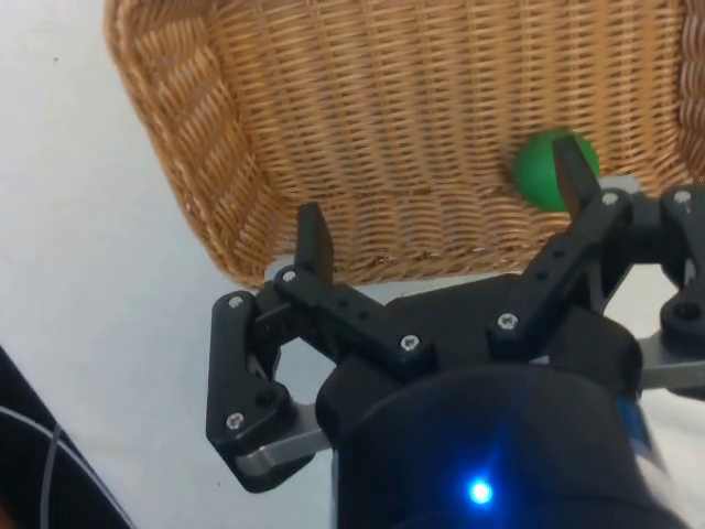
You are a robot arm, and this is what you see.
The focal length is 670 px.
dist the basket located at (197, 132) to the ball located at (541, 170) (mm):
187
dist the point at (523, 118) to the point at (351, 129) (mm):
95
dist the point at (28, 490) to the point at (26, 273) (mm):
383
dist the point at (29, 49) to the point at (177, 177) (mm):
129
distance camera to the point at (177, 177) (mm):
362
distance camera to the ball located at (541, 170) (mm):
362
the basket located at (197, 132)-to-point at (26, 273) depth gap (mm):
141
the point at (312, 40) z-depth (mm):
355
